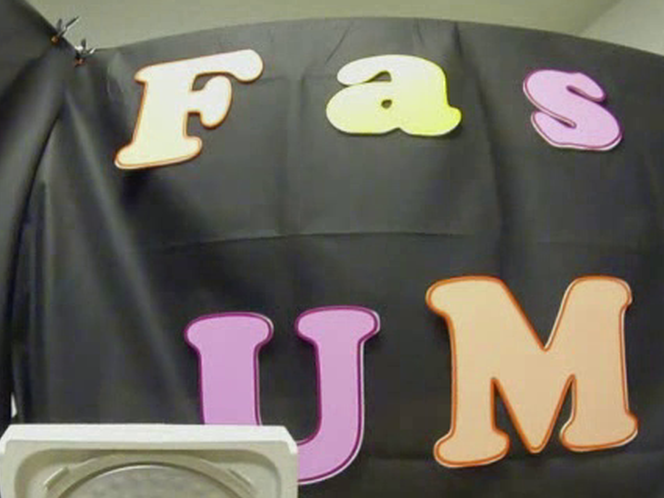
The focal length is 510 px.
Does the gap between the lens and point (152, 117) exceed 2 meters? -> Nope.
